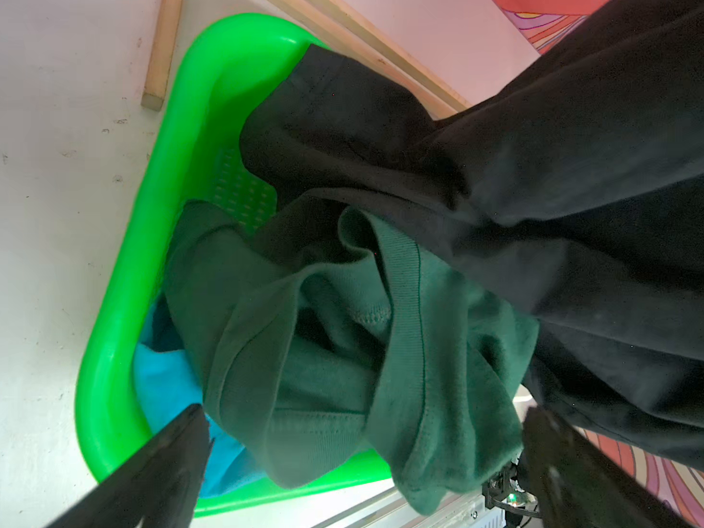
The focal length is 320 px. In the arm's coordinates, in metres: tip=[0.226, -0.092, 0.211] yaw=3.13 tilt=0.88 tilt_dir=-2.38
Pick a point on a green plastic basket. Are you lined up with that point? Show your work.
Green plastic basket: pixel (244, 54)
Spot straight below the gripper: (193, 333)
Offset right in the picture ≈ -0.001 m
Offset up in the picture ≈ 0.164 m
Picture right, in the arm's axes = (cos(yaw), sin(yaw)) = (cos(3.13), sin(3.13)) = (-1.000, 0.012)
Picture up, in the arm's axes = (-sin(yaw), cos(yaw)) = (-0.012, -1.000)
Move = offset right × picture right + offset up × picture up = -0.001 × (-1.000, 0.012) + 0.164 × (-0.012, -1.000) = (-0.001, -0.164) m
New position = tip + move = (0.226, -0.092) + (-0.001, -0.164) = (0.225, -0.256) m
Length of the move = √((-0.001)² + (-0.164)²) = 0.164 m
Lined up (within 0.02 m)? 0.164 ≥ 0.02, so no
